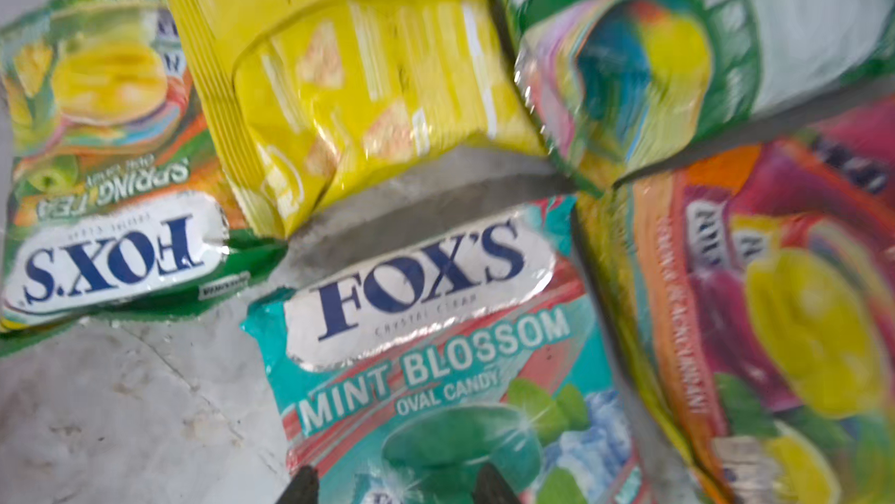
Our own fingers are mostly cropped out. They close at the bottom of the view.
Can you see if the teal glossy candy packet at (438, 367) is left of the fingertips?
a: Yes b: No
b
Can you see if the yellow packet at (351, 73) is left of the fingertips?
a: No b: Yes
b
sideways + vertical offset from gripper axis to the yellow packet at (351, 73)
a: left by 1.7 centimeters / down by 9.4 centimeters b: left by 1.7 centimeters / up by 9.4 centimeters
b
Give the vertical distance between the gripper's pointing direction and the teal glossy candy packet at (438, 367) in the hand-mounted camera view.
Up by 0.9 centimeters
